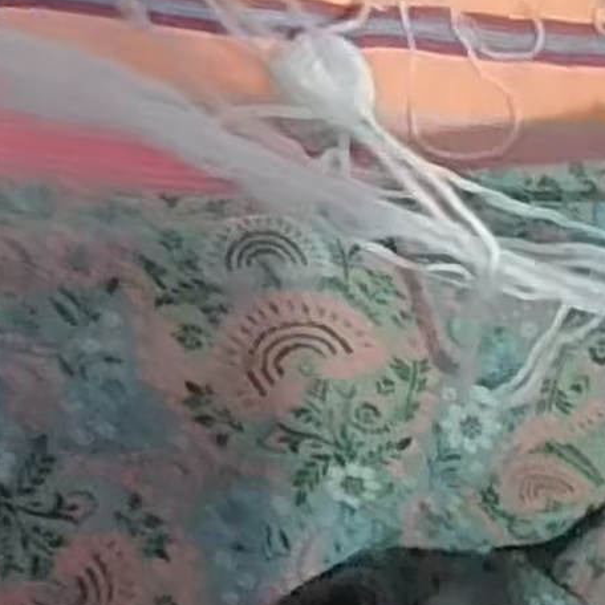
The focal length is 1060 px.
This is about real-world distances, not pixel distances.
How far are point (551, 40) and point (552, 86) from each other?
0.025 meters

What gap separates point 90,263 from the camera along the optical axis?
0.442 meters

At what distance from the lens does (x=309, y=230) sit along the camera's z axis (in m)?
0.441

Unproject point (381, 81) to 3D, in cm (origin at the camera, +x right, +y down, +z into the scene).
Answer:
(4.3, -11.5, 58.0)

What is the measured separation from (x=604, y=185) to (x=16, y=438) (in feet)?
0.859

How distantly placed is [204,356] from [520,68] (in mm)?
257

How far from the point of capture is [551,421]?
16.96 inches

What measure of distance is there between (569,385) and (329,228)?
11.7 centimetres

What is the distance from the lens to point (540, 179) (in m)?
0.456

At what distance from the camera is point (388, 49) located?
0.580 meters

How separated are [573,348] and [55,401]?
20.8 cm

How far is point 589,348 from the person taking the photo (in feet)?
1.380

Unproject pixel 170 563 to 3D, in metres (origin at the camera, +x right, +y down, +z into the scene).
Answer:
(-0.055, 0.109, 0.444)

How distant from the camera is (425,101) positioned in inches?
22.95

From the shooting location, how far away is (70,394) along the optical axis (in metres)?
0.436

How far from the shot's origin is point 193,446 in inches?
17.39

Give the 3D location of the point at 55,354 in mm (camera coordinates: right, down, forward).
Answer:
(-96, 22, 436)
